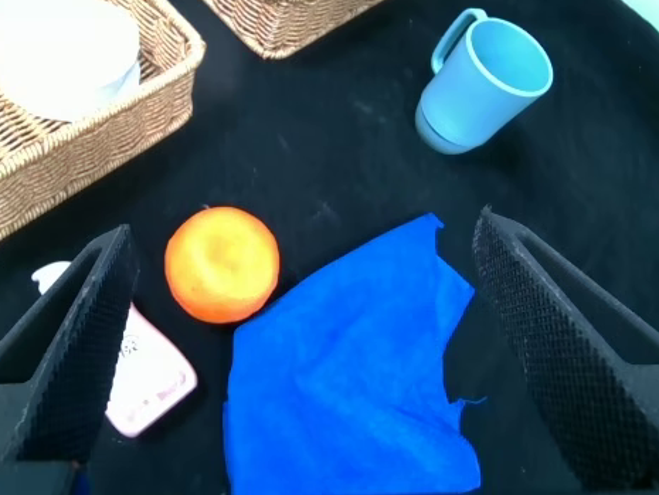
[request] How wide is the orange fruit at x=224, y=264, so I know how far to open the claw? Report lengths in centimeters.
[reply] about 7.1 cm
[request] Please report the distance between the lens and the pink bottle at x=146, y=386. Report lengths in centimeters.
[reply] about 25.8 cm
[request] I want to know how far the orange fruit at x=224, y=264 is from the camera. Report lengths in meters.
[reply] about 0.277 m
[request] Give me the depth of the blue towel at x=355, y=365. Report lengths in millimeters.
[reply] about 288 mm
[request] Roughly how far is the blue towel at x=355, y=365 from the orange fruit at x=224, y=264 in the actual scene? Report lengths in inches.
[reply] about 4.1 in
